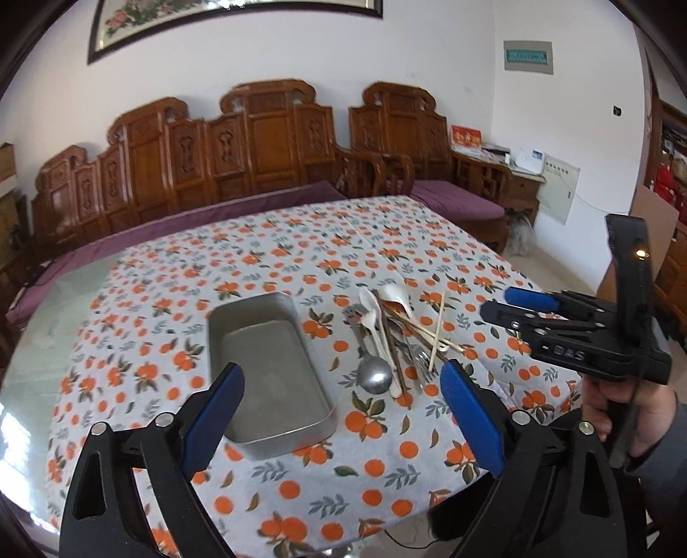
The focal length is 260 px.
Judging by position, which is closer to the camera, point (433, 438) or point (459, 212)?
point (433, 438)

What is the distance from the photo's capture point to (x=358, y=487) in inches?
8.32

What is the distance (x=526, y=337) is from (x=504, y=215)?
1373 mm

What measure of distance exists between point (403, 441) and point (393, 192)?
3.475ft

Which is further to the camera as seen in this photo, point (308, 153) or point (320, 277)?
point (308, 153)

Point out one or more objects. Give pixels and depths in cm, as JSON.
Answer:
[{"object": "steel spoon", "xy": [376, 377], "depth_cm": 31.3}, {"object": "counter", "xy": [300, 493], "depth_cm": 20.4}, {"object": "metal tray", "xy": [268, 369], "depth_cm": 32.7}]

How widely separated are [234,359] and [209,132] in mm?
1309

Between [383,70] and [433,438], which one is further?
[383,70]

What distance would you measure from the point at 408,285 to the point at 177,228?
1.053m

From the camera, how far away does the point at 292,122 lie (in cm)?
119.5

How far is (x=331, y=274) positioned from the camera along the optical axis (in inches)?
19.85

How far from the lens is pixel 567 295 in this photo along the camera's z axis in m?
0.186

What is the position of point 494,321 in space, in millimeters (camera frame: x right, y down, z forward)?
(125, 24, 192)

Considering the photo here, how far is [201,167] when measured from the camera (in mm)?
1130

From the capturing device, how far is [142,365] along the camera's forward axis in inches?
12.31

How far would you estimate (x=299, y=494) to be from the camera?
204 millimetres

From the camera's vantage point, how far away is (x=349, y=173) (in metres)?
1.168

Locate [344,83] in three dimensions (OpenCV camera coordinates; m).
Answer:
(0.008, -1.215, 1.190)
